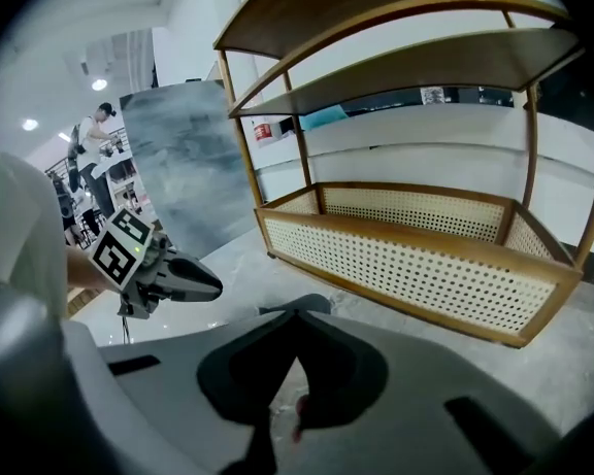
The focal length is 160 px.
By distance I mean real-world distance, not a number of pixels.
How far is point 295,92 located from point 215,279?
37.6 cm

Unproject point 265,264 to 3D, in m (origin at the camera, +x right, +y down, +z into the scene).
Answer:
(-0.109, 0.093, 0.530)

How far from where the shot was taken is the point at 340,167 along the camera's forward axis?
50.2 cm

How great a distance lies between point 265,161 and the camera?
0.727 m

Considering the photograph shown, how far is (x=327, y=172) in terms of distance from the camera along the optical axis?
0.549 m

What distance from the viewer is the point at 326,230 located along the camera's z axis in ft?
0.911

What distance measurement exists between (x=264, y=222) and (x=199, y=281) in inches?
9.88

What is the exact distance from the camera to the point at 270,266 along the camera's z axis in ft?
1.684

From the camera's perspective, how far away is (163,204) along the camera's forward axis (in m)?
0.526

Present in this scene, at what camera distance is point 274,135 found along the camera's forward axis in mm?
725

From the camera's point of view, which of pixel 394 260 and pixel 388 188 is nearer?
pixel 394 260

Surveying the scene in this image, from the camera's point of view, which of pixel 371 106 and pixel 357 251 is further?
pixel 371 106

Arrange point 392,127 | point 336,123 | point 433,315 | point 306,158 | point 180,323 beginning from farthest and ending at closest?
point 306,158 → point 336,123 → point 180,323 → point 392,127 → point 433,315

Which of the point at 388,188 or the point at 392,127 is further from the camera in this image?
the point at 388,188

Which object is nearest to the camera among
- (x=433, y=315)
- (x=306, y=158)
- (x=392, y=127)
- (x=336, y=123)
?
(x=433, y=315)

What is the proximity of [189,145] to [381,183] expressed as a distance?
2.520 ft

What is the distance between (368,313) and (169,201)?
795 millimetres

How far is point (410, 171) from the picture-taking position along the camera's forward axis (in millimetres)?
353

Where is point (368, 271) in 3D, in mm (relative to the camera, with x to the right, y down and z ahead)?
(125, 60, 254)

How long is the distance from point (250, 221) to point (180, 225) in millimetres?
349

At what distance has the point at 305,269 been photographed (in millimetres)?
390

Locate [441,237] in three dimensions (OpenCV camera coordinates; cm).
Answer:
(17.2, 0.1, 14.5)

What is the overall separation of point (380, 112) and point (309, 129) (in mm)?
251
